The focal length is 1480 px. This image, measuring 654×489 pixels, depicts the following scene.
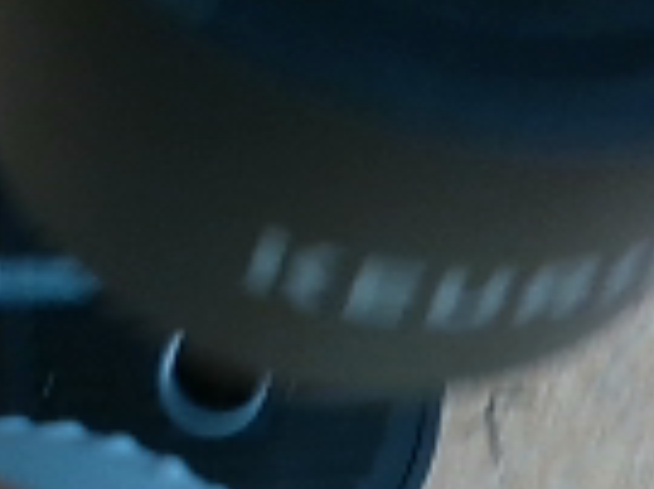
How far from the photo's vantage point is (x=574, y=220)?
158 millimetres

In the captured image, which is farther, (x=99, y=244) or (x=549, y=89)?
(x=99, y=244)

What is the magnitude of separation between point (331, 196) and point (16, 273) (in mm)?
239

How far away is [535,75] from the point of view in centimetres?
14.5

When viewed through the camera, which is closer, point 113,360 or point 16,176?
point 16,176

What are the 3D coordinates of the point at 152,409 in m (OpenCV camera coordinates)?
(-0.044, 0.042, 0.374)

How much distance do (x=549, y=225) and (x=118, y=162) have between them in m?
0.049

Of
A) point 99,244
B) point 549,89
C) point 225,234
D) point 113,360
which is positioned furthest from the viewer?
point 113,360

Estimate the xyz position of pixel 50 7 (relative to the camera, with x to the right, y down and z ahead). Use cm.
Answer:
(-3.0, -2.6, 15.7)

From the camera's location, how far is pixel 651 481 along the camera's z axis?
42.3 centimetres

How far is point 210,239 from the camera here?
0.171 m

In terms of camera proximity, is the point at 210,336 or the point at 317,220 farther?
the point at 210,336

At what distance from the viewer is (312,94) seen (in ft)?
0.464

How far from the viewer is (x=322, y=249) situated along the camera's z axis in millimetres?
165

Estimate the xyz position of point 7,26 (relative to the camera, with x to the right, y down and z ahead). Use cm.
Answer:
(-3.8, -2.6, 17.3)

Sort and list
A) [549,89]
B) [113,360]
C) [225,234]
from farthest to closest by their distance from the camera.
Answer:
[113,360] → [225,234] → [549,89]

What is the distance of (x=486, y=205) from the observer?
153 millimetres

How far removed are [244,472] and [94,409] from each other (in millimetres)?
41

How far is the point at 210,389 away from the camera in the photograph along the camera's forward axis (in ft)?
1.242

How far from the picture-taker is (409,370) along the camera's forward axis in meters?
0.189

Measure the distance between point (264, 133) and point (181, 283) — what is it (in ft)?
0.131

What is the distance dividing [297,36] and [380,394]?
0.227ft
